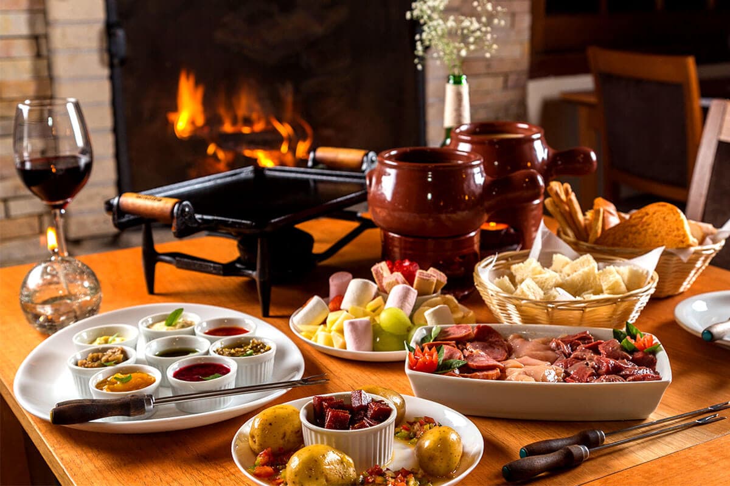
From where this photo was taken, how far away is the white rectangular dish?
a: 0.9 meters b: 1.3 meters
b

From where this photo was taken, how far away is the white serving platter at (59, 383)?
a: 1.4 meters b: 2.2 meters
a

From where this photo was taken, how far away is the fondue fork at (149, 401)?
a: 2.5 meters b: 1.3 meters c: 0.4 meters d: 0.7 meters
b

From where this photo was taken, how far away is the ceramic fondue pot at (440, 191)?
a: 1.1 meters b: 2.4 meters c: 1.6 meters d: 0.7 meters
c

